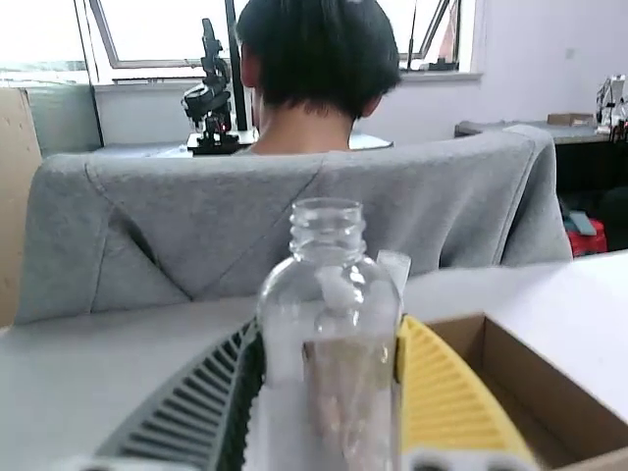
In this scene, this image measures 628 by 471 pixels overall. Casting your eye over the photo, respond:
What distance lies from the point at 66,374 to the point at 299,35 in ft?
1.291

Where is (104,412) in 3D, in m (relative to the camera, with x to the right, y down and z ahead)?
(-0.166, 0.139, 0.349)

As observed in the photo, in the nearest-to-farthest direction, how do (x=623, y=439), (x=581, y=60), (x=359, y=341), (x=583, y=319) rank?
1. (x=359, y=341)
2. (x=623, y=439)
3. (x=583, y=319)
4. (x=581, y=60)

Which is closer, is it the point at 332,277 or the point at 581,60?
the point at 332,277

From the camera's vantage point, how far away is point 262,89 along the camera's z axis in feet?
1.653

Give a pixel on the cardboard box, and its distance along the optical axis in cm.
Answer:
(515,377), 32.7 cm

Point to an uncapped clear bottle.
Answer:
[326, 255]

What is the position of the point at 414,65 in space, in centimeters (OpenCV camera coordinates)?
(50.9, -88.0, 228.5)

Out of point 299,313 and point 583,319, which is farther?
point 583,319

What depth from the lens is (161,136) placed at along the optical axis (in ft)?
6.447

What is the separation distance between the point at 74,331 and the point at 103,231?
6.45 inches

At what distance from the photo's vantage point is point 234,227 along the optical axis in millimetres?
383

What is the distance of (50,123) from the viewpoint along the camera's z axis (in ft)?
4.384

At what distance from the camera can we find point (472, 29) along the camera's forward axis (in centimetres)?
222.2

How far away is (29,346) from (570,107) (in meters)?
2.698

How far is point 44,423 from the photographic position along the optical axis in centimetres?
34.2

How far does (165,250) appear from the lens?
0.399m

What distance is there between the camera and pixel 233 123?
117.8cm

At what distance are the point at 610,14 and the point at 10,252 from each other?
2812 millimetres
